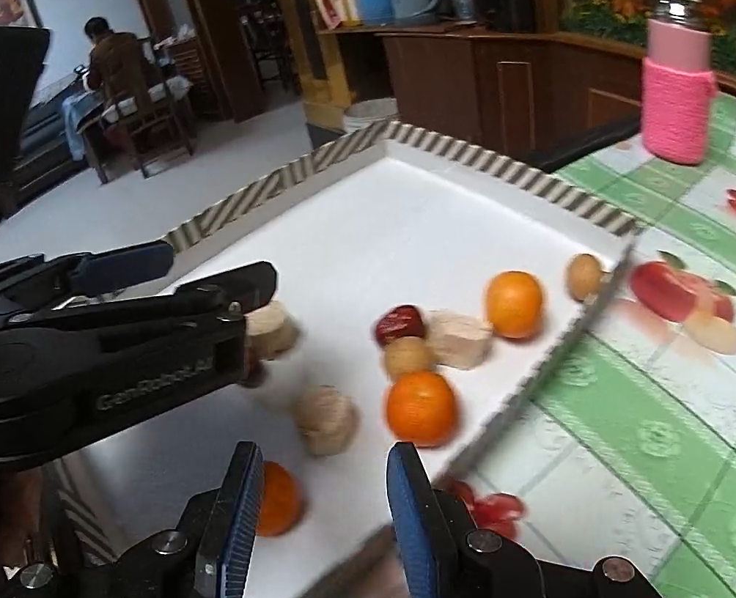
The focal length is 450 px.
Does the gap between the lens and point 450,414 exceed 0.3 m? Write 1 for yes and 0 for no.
0
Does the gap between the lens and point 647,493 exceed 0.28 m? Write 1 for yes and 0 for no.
0
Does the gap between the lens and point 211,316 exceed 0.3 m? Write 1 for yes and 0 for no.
0
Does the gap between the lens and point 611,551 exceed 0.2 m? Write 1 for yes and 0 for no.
0
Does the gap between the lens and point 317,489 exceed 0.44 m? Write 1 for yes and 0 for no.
0
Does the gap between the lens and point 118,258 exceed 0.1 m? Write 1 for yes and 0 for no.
1
